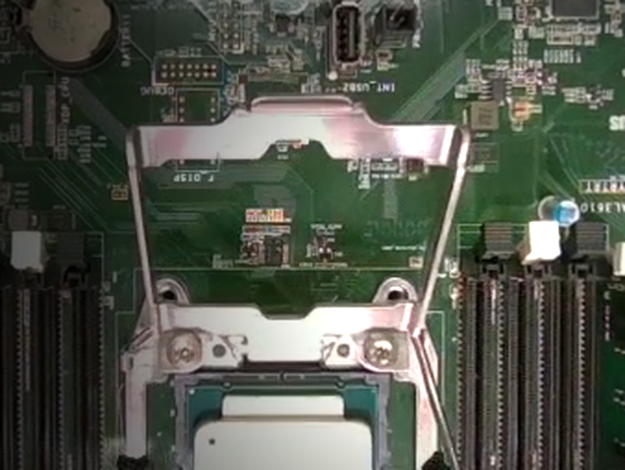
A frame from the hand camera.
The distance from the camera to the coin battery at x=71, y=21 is 16.7 centimeters.
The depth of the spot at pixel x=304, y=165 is 17.9 centimeters.
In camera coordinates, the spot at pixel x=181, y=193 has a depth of 17.6 centimeters.
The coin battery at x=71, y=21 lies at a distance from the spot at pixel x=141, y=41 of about 1.7 centimeters.
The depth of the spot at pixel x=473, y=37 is 18.2 centimeters.
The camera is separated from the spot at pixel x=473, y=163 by 18.2 centimeters.
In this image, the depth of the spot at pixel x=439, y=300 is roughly 18.1 centimeters.
